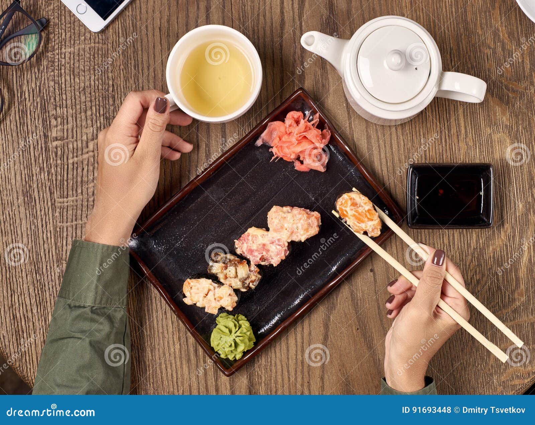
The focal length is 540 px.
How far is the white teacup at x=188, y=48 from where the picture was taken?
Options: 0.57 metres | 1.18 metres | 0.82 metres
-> 0.57 metres
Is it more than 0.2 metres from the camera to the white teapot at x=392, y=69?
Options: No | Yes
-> Yes
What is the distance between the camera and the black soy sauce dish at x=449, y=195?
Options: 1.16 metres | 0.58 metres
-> 0.58 metres
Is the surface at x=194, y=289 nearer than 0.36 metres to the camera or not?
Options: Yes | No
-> No
